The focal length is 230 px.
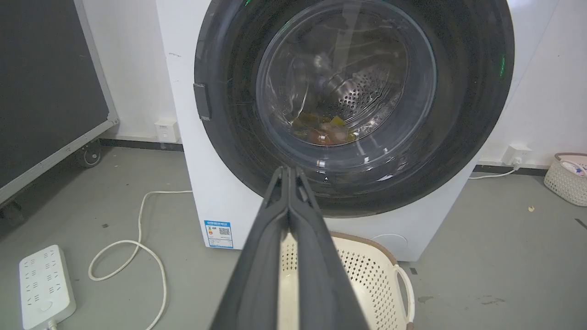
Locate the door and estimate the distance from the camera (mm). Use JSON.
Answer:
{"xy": [463, 115], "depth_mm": 358}

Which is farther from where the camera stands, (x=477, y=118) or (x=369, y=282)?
(x=369, y=282)

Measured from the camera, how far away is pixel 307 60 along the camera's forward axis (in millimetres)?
396

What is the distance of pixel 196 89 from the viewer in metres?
0.364

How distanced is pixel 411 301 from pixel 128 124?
1.290 metres

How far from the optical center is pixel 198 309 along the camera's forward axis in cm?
53.2

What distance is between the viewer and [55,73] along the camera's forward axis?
737 millimetres

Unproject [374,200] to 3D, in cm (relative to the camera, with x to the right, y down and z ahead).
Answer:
(17.0, 8.3, 45.5)

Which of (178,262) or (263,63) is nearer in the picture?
(263,63)

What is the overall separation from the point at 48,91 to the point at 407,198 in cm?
114.3

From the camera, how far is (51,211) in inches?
30.26

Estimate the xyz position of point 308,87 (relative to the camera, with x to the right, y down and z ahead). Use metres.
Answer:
(0.033, -0.138, 0.426)

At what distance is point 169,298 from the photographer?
1.800 ft

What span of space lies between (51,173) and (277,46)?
121.5cm

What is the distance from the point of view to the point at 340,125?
18.15 inches

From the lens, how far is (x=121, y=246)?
66.4 centimetres

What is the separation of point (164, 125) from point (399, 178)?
1.016 meters

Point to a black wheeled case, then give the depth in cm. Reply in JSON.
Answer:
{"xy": [46, 92], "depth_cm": 71.7}

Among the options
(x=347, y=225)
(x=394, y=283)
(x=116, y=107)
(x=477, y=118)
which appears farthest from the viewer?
(x=116, y=107)
